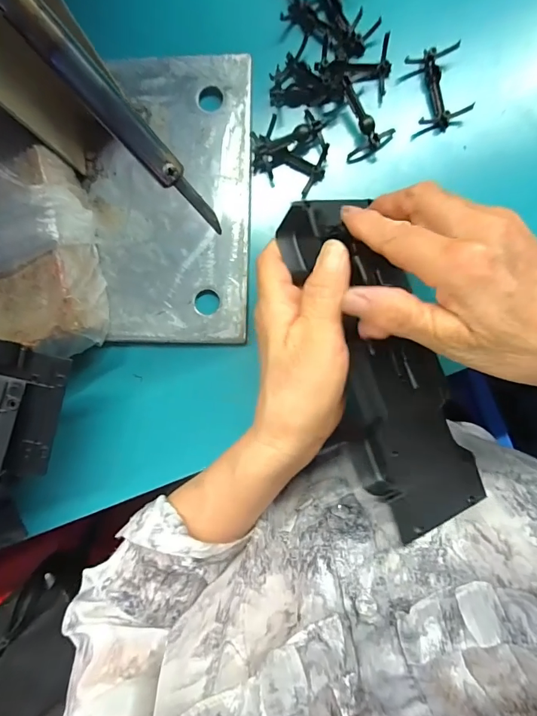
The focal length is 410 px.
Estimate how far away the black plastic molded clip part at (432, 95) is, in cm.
27.6
